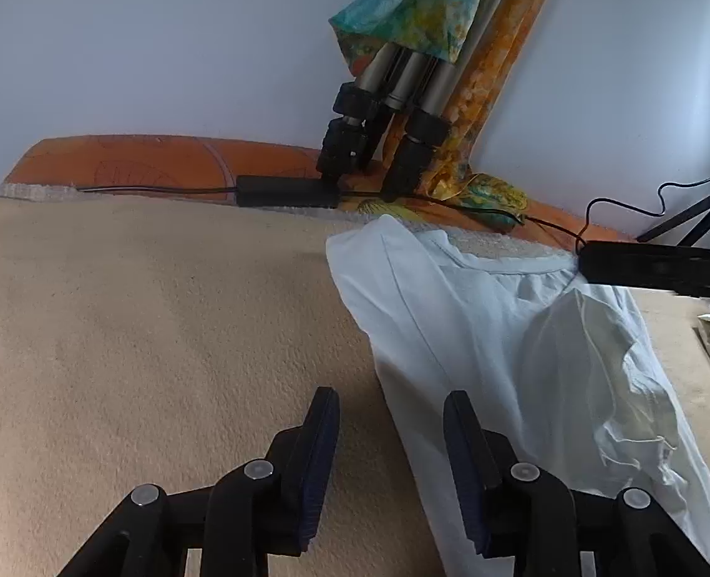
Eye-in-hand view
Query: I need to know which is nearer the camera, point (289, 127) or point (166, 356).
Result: point (166, 356)
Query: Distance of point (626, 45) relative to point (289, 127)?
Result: about 13.0 inches
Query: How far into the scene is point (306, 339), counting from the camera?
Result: about 7.0 inches
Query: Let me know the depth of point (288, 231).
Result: about 8.6 inches
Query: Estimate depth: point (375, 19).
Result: about 7.2 inches
